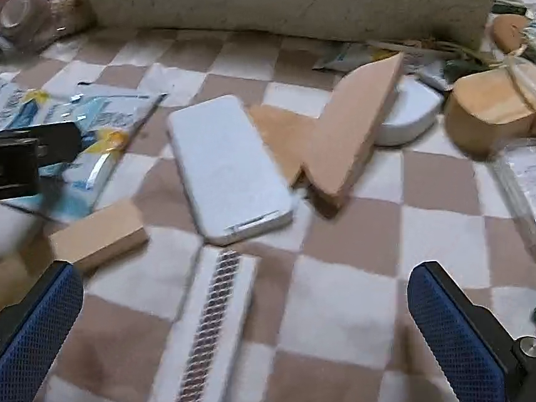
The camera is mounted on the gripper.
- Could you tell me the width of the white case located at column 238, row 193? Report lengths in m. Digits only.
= 0.039
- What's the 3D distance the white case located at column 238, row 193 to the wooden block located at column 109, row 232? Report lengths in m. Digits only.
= 0.055
